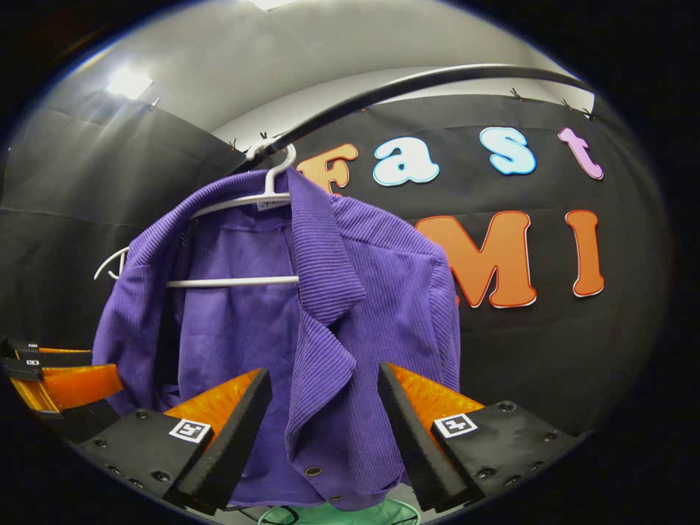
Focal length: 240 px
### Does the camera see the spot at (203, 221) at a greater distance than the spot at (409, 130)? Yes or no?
No.

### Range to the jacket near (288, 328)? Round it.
Roughly 22 centimeters.

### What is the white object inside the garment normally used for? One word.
hanging

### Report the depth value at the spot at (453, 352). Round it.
Roughly 21 centimeters.

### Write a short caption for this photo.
A purple jacket hangs on a white hanger in front of a black backdrop with colourful letters.

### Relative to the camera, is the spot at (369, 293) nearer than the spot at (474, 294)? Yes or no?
Yes.

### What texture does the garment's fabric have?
ribbed, like corduroy

